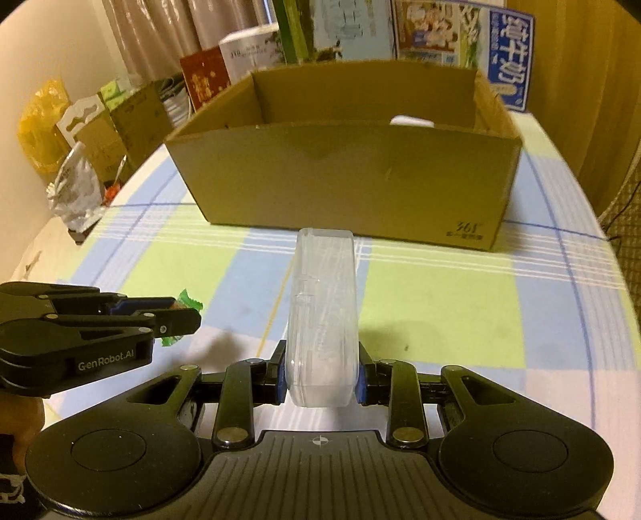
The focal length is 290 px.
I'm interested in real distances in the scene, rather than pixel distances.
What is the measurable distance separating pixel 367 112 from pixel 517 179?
0.24 metres

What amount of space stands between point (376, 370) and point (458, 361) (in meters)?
0.15

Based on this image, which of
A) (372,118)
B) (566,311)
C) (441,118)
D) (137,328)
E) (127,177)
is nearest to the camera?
(137,328)

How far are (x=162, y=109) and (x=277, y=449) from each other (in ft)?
5.30

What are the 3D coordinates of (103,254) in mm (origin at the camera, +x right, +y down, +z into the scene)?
(-338, -36, 382)

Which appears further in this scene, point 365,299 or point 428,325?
point 365,299

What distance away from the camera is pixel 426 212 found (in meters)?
0.26

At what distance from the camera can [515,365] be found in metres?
0.20

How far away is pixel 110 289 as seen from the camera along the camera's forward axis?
1.085ft

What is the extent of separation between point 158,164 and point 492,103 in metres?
0.59

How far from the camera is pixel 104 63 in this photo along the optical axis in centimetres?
118.1

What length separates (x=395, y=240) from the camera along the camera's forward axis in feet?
0.99

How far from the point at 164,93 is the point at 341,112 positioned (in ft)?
4.36

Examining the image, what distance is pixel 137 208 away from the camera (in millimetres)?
438

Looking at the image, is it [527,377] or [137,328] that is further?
[527,377]

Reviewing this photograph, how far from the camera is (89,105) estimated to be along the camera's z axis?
3.355 feet

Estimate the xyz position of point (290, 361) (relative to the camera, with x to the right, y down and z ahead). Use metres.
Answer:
(-0.011, 0.031, 0.108)

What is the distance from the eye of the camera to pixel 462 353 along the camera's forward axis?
0.723 feet

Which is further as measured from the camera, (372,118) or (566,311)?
(372,118)

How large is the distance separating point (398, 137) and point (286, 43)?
1.442 ft

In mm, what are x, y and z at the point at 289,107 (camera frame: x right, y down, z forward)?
(-47, -267, 417)

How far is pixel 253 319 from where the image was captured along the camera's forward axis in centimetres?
27.3

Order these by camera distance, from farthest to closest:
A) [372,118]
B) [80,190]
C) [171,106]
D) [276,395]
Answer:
[171,106] > [80,190] > [372,118] > [276,395]
